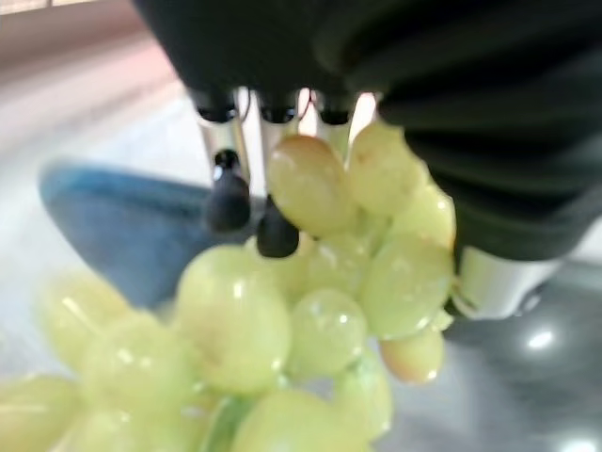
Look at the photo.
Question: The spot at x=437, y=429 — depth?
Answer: 0.151 m.

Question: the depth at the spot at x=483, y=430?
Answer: 0.147 m.

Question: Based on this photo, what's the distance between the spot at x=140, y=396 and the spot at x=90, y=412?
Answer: 0.014 m.

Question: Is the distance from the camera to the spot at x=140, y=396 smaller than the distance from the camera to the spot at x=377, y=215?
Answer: Yes.

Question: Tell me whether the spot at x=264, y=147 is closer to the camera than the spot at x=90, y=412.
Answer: No.

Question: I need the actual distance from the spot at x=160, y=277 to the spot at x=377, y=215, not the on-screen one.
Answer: 0.184 m.

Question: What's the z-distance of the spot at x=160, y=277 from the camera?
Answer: 0.221 m.

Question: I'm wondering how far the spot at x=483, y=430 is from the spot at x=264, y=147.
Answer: 0.171 m.

